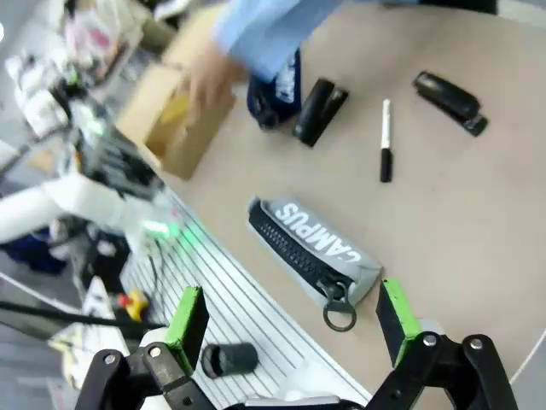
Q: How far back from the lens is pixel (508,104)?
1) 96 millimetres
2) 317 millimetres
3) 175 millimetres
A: 2)
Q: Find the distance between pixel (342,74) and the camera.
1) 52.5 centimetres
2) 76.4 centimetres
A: 1)
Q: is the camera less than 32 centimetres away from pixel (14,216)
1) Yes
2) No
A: 2)
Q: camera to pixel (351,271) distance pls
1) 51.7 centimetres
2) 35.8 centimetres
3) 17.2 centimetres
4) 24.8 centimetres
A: 2)
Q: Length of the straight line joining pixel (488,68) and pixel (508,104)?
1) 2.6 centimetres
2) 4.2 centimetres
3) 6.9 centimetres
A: 3)
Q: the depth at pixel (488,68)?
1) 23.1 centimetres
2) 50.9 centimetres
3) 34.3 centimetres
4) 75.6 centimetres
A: 3)
